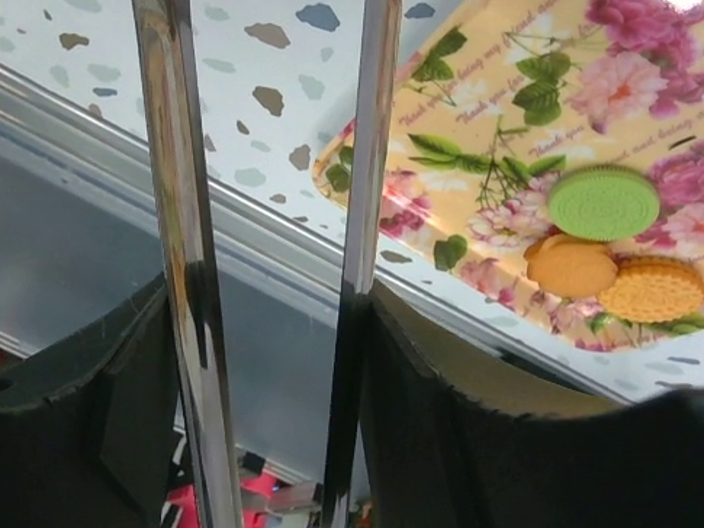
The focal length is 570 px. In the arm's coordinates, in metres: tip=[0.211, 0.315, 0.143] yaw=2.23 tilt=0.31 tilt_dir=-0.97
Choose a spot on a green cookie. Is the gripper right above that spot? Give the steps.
Green cookie: at (601, 203)
Spot straight below the gripper: (369, 15)
Offset right in the picture ≈ 0.116 m
Offset up in the picture ≈ -0.064 m
Picture right, in the arm's axes = (cos(yaw), sin(yaw)) = (cos(2.23), sin(2.23)) = (-0.612, 0.790)
Picture up, in the arm's axes = (-sin(yaw), cos(yaw)) = (-0.790, -0.612)
Move = offset right × picture right + offset up × picture up = 0.116 × (-0.612, 0.790) + (-0.064) × (-0.790, -0.612) = (-0.020, 0.131) m
New position = tip + move = (0.211, 0.315) + (-0.020, 0.131) = (0.191, 0.446) m
Distance to move = √((-0.020)² + 0.131²) = 0.133 m
Lined up (within 0.02 m)? 0.133 ≥ 0.02, so no
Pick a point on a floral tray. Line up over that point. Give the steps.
Floral tray: at (492, 157)
Spot straight below the gripper: (369, 15)
Offset right in the picture ≈ 0.066 m
Offset up in the picture ≈ -0.059 m
Picture right, in the arm's axes = (cos(yaw), sin(yaw)) = (cos(2.23), sin(2.23)) = (-0.612, 0.790)
Picture up, in the arm's axes = (-sin(yaw), cos(yaw)) = (-0.790, -0.612)
Move = offset right × picture right + offset up × picture up = 0.066 × (-0.612, 0.790) + (-0.059) × (-0.790, -0.612) = (0.006, 0.088) m
New position = tip + move = (0.211, 0.315) + (0.006, 0.088) = (0.217, 0.403) m
Distance to move = √(0.006² + 0.088²) = 0.088 m
Lined up before moving (within 0.02 m)? 0.088 ≥ 0.02, so no
